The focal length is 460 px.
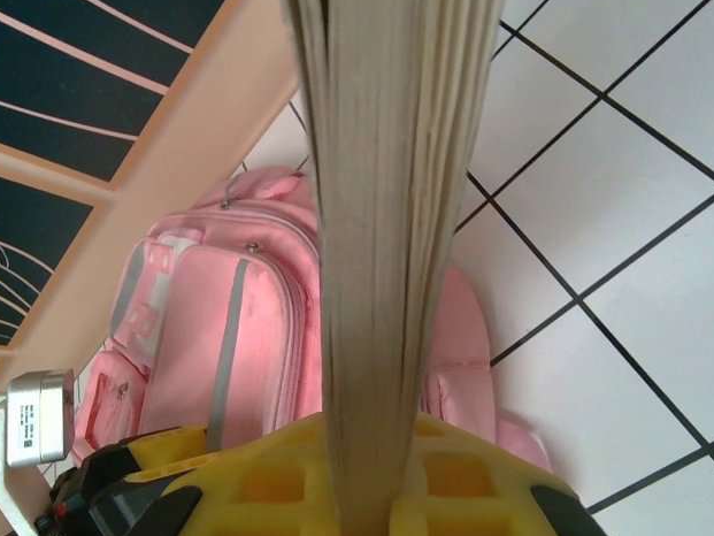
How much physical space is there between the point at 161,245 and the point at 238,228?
0.445ft

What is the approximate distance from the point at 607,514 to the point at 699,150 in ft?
0.709

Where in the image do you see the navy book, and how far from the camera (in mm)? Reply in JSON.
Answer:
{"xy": [388, 219], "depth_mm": 52}

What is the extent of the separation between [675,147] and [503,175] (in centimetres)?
10.8

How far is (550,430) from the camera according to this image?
0.923ft

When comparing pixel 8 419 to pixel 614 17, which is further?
pixel 614 17

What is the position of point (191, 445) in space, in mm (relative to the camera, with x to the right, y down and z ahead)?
(-106, 114, 288)

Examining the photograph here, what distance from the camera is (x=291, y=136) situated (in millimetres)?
534

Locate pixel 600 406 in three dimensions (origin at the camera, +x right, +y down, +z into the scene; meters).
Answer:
(0.144, 0.082, 0.267)

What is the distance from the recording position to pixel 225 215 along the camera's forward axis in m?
0.358

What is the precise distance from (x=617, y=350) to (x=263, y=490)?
26.2 cm

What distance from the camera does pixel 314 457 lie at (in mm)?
70

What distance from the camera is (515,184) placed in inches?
13.23

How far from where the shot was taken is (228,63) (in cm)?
52.2

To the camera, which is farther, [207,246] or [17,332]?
[17,332]

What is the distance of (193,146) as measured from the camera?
578mm

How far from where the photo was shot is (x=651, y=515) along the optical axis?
0.240 m

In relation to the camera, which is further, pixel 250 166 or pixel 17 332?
pixel 17 332
